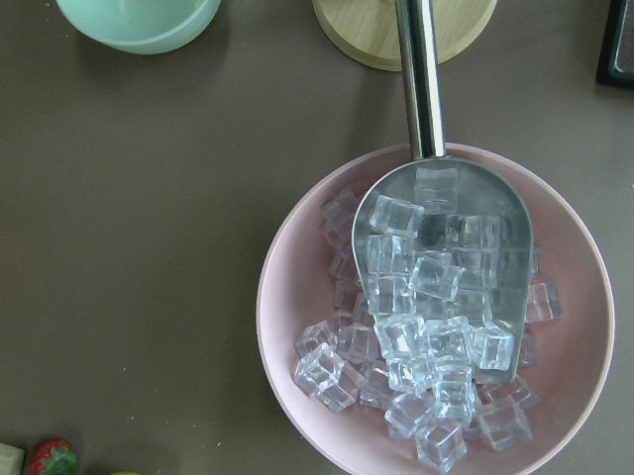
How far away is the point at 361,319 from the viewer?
31.0 centimetres

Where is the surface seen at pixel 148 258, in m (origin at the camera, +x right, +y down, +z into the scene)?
(-0.141, 0.019, 0.380)

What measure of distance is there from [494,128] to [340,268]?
0.166m

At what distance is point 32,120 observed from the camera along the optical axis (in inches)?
15.69

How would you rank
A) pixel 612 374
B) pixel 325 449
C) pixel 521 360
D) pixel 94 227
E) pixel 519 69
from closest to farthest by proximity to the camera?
pixel 325 449 → pixel 521 360 → pixel 612 374 → pixel 519 69 → pixel 94 227

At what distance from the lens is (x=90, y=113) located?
1.293 ft

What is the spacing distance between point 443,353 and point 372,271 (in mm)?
62

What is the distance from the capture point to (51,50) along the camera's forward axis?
15.83 inches

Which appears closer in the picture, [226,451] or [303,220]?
[303,220]

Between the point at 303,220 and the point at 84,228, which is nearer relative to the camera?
the point at 303,220

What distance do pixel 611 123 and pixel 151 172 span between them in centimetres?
37.0

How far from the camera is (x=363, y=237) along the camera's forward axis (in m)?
0.273

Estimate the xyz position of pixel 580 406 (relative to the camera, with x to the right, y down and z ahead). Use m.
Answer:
(0.144, 0.094, 0.251)

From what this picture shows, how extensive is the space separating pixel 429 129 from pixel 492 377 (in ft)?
0.482

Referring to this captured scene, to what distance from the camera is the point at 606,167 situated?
35.0 cm

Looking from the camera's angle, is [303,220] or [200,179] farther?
[200,179]

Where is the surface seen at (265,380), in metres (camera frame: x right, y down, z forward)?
(-0.041, 0.115, 0.363)

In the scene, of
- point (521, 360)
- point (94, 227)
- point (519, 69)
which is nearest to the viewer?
point (521, 360)

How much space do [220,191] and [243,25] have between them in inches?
5.63

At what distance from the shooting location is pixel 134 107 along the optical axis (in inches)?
15.38

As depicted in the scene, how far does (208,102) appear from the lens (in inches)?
15.15

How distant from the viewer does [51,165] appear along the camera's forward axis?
394 millimetres

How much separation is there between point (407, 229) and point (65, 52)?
341mm
